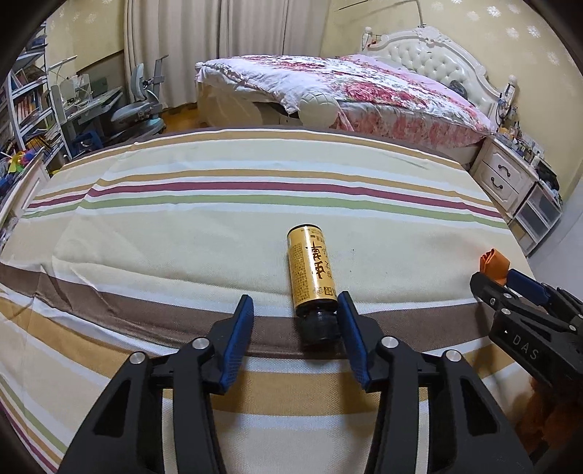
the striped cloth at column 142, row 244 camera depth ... 14cm.
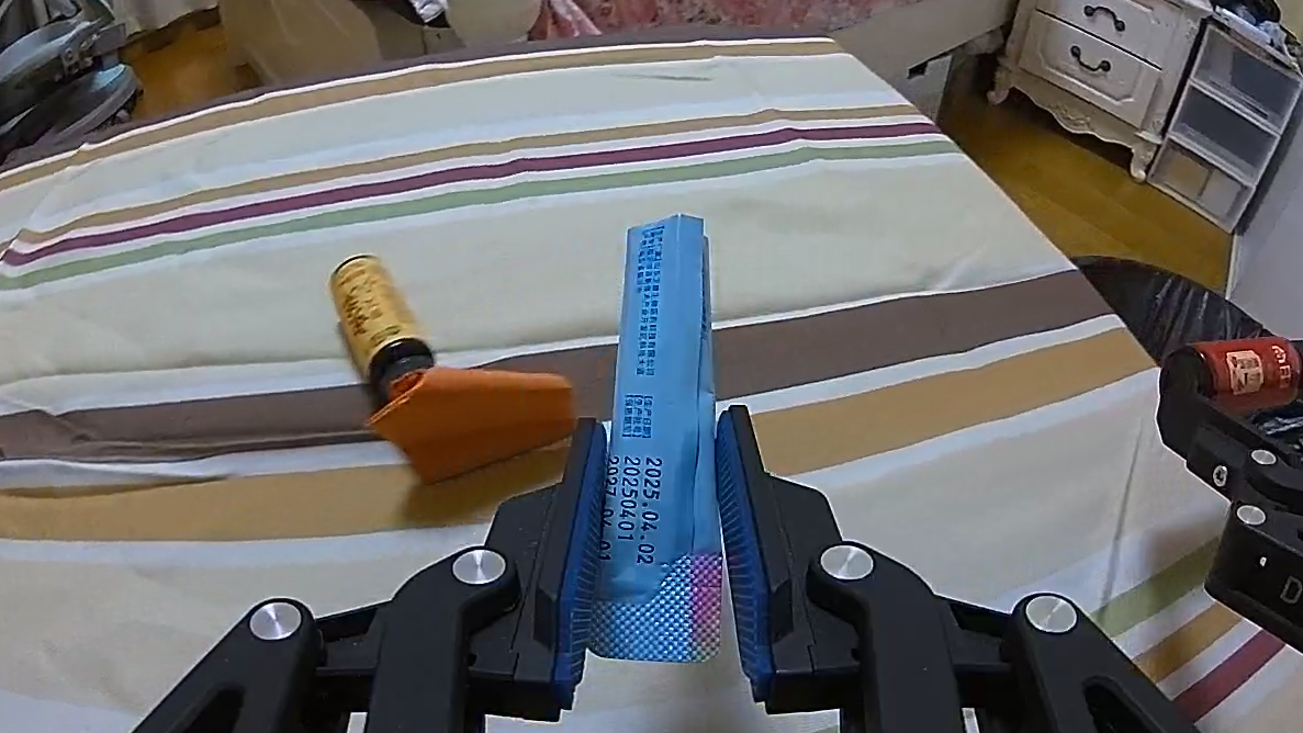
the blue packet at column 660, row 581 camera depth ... 10cm.
